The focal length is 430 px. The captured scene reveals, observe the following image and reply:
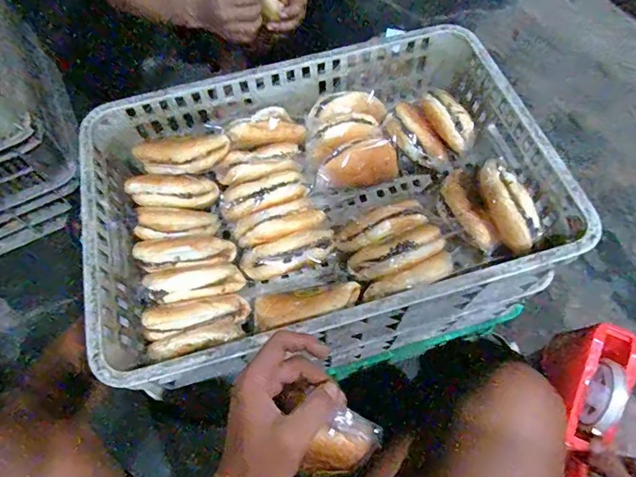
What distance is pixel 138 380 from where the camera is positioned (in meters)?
0.461

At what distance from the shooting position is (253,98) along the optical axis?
0.697m

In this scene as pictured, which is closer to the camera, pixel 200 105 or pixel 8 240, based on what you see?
pixel 200 105

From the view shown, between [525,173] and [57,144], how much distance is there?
945 mm

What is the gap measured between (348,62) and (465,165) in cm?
25.7

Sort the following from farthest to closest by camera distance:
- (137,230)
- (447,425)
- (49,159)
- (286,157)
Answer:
(49,159) > (286,157) > (137,230) > (447,425)

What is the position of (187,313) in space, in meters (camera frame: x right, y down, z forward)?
(-0.176, 0.101, 0.574)

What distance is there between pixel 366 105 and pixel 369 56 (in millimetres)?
82

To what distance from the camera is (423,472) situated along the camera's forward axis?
51.7cm

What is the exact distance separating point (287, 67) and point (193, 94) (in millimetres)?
154

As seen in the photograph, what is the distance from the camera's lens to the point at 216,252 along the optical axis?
610 mm

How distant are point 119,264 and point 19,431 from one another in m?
0.261

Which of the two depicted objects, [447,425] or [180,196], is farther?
[180,196]

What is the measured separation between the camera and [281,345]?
0.340 metres

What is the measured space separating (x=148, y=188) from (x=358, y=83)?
0.392m

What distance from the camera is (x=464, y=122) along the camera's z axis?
0.688 metres

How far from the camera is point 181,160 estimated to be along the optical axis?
644 mm

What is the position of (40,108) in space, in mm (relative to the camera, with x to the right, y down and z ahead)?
(-565, -264, 868)

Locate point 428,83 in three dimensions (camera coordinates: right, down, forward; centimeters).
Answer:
(20.1, -28.3, 77.7)

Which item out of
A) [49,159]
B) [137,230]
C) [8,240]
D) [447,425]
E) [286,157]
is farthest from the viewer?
[8,240]

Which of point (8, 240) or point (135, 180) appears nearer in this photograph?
point (135, 180)

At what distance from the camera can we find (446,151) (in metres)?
0.713

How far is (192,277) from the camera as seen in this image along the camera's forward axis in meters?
0.581
